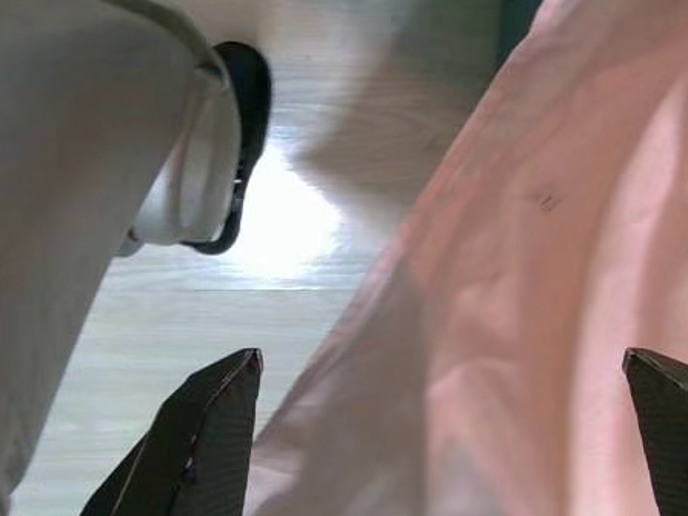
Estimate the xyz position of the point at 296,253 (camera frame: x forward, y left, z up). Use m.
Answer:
(0.632, 0.047, 0.004)

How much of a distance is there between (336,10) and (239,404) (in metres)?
0.527

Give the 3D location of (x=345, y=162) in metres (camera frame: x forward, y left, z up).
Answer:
(0.607, -0.002, 0.091)

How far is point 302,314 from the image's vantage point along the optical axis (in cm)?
64.7

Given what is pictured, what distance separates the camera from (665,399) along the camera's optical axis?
0.093 meters

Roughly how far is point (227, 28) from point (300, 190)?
156 millimetres

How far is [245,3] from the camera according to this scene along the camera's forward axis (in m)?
0.561

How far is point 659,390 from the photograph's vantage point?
9.5cm

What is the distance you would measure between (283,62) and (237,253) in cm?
18.6

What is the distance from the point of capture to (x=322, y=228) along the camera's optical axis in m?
0.628

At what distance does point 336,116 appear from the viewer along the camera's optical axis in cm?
59.6

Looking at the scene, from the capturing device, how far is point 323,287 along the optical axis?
2.106 ft

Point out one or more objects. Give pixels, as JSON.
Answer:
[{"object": "pink floral cloth", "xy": [622, 314]}]

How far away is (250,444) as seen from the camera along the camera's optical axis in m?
0.106

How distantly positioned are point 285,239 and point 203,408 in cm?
54.3
